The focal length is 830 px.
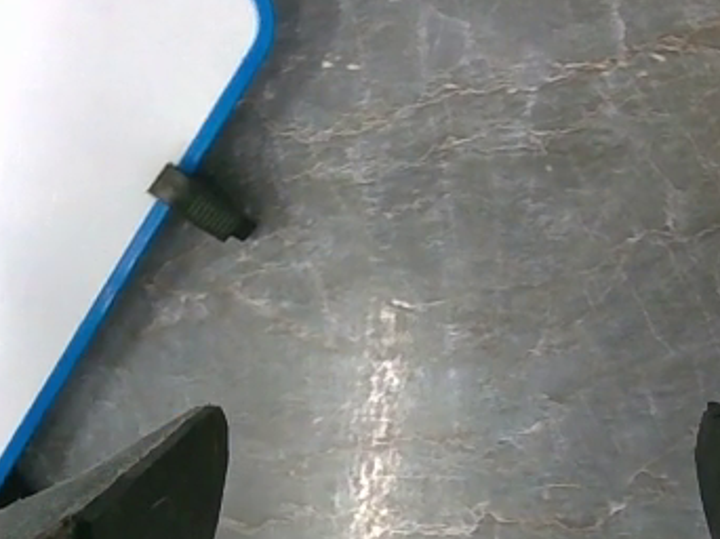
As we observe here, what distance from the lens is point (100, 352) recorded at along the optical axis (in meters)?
0.345

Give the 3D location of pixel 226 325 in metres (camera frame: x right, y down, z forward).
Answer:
(-0.050, 0.022, 0.324)

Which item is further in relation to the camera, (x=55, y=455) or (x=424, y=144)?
(x=55, y=455)

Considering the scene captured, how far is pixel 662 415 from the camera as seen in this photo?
0.260 meters

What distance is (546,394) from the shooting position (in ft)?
0.903

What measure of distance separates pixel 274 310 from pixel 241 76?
0.085 m

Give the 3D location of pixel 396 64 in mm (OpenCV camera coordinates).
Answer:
(14, -74, 304)

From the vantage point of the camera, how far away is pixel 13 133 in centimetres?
29.5

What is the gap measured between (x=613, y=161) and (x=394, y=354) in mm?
102

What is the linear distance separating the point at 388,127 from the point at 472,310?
74mm

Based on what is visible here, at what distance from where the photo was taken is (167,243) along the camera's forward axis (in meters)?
0.336

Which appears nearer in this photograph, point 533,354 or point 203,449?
point 203,449

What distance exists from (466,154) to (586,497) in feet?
0.414

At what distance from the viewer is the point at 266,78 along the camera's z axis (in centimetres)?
32.4

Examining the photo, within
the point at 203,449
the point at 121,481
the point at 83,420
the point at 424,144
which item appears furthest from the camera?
the point at 83,420

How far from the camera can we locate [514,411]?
0.915ft

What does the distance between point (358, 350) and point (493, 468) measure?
0.065m

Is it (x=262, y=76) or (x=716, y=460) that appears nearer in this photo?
(x=716, y=460)

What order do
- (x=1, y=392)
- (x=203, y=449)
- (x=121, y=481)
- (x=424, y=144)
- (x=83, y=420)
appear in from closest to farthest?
(x=121, y=481), (x=203, y=449), (x=424, y=144), (x=1, y=392), (x=83, y=420)

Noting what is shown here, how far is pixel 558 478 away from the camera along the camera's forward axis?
272 mm

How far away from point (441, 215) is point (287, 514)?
0.412ft

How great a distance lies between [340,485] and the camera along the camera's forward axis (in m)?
0.302

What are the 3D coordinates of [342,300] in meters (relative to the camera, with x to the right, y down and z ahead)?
(-0.006, 0.011, 0.306)
